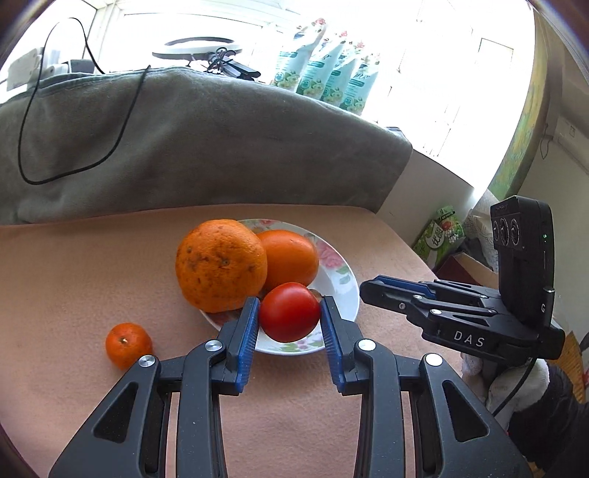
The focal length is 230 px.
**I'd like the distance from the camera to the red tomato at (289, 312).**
105 mm

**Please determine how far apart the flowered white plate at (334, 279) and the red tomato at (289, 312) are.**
161 mm

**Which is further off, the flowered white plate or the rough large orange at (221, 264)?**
The flowered white plate

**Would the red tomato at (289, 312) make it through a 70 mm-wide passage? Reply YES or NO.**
YES

